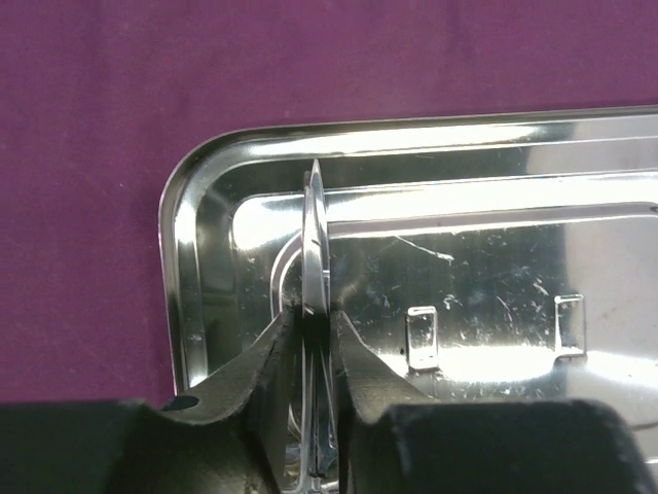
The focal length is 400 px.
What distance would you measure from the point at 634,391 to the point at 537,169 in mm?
99

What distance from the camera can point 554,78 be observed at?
151mm

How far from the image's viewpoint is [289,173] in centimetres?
14.7

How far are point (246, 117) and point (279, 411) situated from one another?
0.10 m

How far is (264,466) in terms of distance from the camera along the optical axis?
8.0cm

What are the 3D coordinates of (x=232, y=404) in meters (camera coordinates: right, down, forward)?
(-0.018, 0.027, 0.069)

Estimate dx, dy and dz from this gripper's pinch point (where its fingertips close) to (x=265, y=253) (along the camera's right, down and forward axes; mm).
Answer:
(-18, -23, 1)

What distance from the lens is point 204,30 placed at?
14.3 centimetres

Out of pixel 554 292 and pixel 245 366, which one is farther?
pixel 554 292

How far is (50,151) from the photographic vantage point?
14.4 cm

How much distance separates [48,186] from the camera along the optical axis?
0.14 metres

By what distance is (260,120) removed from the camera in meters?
0.15

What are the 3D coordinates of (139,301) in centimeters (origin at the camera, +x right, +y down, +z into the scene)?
(-7.3, 1.9, 14.9)

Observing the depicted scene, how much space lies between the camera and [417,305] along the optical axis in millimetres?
154

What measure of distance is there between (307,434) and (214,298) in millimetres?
59

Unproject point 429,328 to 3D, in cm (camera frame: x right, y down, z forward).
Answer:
(3.6, 3.0, 15.5)

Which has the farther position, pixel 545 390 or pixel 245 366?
pixel 545 390

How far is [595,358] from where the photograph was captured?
159 millimetres

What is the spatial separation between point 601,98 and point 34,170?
0.21 meters

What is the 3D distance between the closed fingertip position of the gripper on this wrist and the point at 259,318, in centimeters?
2.1

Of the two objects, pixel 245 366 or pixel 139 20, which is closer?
pixel 245 366

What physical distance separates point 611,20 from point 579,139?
0.05 metres

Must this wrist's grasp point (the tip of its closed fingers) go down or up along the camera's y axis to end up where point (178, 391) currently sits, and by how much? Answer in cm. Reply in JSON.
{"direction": "down", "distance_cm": 2.8}

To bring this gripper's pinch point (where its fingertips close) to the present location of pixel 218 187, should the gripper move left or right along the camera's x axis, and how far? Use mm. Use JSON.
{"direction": "left", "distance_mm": 34}

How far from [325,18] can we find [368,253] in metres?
0.09
